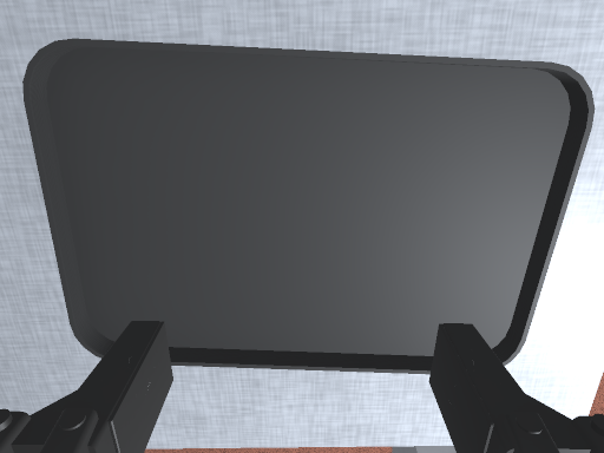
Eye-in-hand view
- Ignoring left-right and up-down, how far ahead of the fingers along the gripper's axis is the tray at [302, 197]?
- About 10.7 cm, forward only.
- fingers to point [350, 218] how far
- Something like 11.0 cm.
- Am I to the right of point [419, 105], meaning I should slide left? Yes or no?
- no
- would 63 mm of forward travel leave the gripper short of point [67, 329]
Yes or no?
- yes
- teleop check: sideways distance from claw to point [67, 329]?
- It comes to 14.6 cm to the left.
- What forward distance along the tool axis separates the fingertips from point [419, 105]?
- 10.8 cm from the fingertips.
